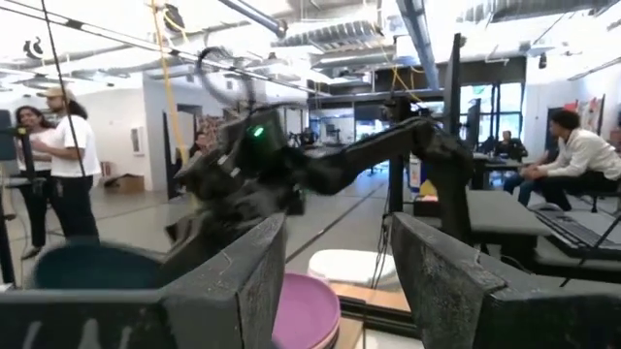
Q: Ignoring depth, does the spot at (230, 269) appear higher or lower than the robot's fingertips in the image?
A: In the image, the spot at (230, 269) appears lower than the robot's fingertips.
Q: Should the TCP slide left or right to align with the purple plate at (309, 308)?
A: That's left.
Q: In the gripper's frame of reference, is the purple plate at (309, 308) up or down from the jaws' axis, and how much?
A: Move the gripper 252 millimetres down.
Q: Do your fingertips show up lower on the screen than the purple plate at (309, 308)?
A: No.
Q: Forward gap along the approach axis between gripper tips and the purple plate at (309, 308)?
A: Close to 236 millimetres.
